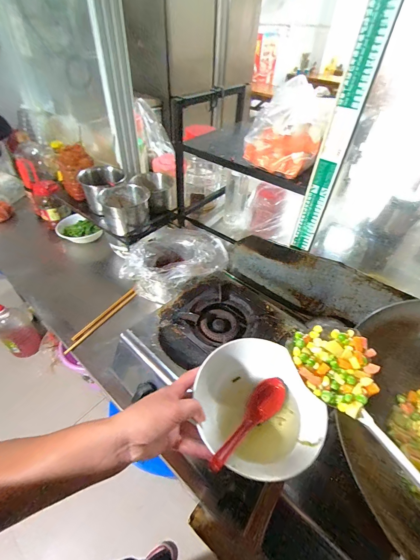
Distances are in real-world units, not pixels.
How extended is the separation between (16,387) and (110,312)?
130.1 cm

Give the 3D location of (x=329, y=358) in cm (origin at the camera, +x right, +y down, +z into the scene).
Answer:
(14.5, 9.6, 33.0)

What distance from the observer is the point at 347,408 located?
11.66 inches

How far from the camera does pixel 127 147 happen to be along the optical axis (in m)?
0.89

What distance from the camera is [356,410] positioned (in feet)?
0.95

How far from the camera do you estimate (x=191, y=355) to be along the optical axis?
0.55m

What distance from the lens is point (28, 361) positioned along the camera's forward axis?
5.001 ft

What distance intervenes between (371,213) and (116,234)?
2.699ft

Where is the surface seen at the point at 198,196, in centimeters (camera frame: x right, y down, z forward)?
(-4.5, -32.8, 107.1)

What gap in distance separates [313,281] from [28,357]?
157.8cm

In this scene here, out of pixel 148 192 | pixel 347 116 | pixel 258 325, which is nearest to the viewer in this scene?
pixel 347 116

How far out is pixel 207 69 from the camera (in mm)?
2324

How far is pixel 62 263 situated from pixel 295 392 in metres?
0.93

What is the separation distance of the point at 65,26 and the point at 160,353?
2466 millimetres

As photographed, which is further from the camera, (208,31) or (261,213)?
(208,31)

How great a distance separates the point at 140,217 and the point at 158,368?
40.5 cm

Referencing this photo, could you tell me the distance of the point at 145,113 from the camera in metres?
1.28

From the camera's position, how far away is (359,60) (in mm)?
405

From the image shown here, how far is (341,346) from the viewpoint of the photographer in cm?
34.0

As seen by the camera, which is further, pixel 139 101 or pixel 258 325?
pixel 139 101

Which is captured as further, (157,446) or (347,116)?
(347,116)

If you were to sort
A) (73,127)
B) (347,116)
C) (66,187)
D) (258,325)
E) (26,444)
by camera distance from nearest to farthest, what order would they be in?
(26,444) → (347,116) → (258,325) → (66,187) → (73,127)

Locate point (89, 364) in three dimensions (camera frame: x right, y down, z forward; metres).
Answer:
(-0.294, 0.205, 0.663)
